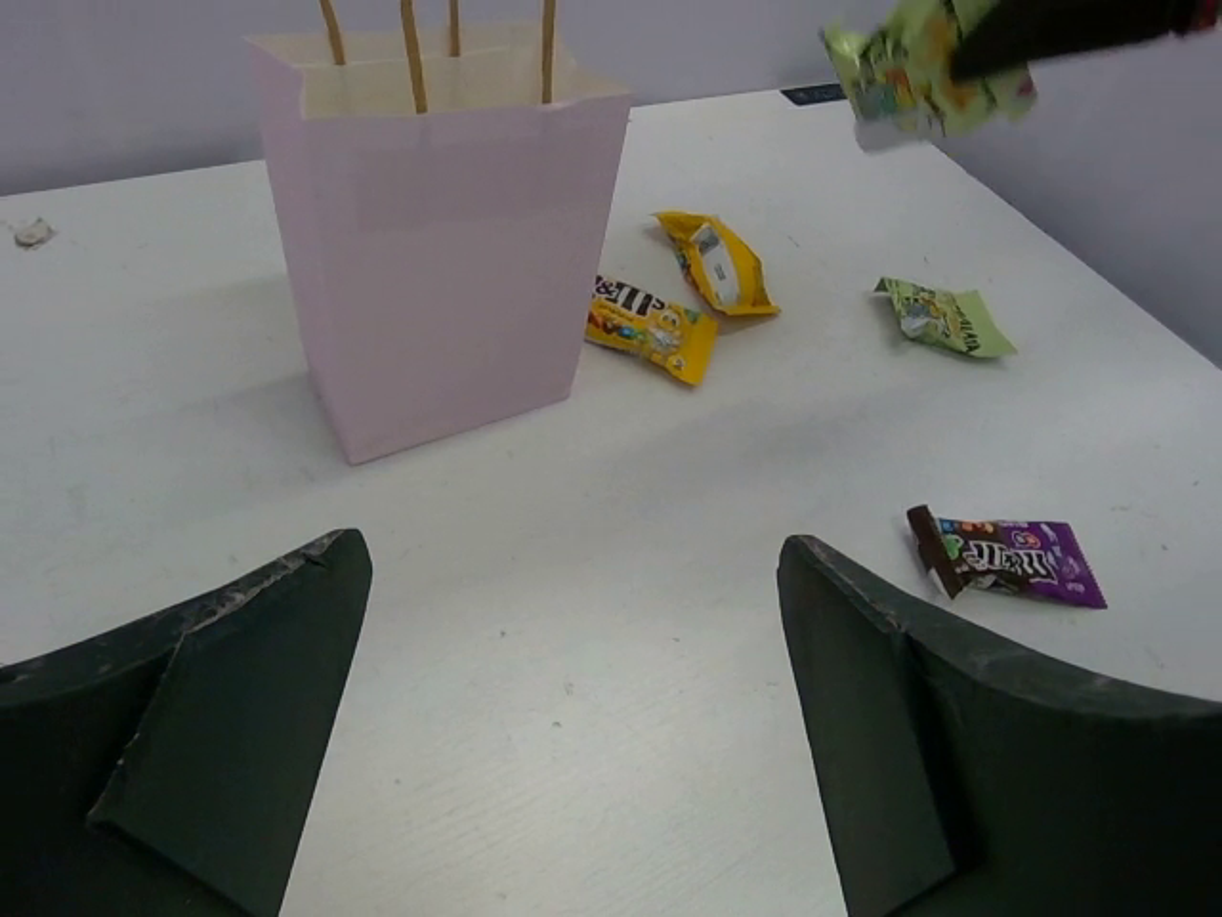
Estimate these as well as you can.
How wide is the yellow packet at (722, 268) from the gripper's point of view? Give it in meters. 0.052 m wide.
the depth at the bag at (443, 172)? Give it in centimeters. It's about 32.3 cm away.
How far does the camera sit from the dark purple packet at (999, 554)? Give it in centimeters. 45.8 cm or so.
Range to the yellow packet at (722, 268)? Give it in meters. Maybe 0.570 m.
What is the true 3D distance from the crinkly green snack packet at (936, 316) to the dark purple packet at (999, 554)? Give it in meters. The distance is about 0.225 m.
